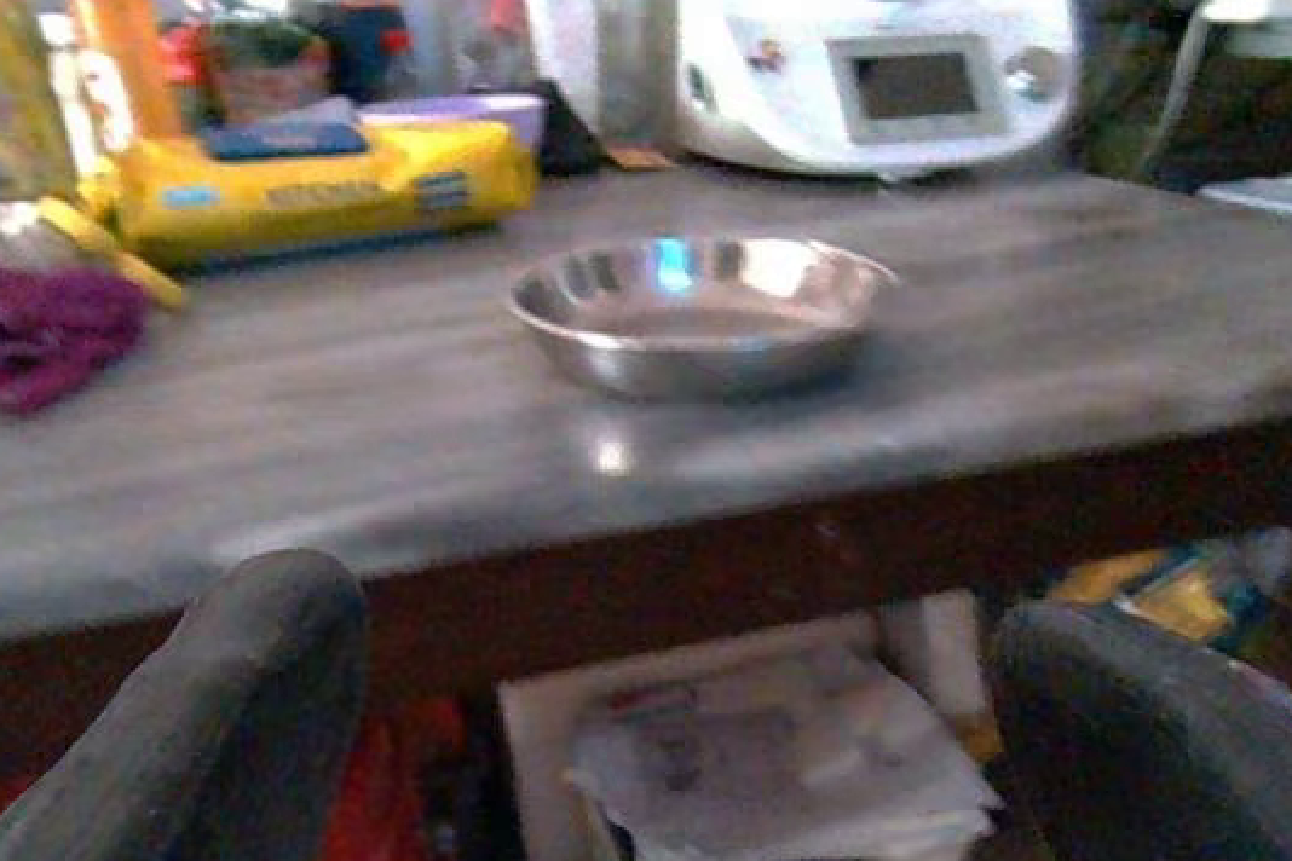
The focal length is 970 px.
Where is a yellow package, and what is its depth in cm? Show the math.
Position in the image: (185, 206)
Edges: (115, 206), (535, 179)
Apparent span = √((535 - 115)² + (206 - 179)²) = 421 px
Real span ≈ 23.8 cm
Depth = focal length · real span / apparent span = 970 · 23.8 / 421 = 54.8 cm
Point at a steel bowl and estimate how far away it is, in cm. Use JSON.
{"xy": [668, 318], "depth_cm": 41.5}
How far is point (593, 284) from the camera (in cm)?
41.5
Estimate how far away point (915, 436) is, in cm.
33.1
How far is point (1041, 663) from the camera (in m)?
0.093
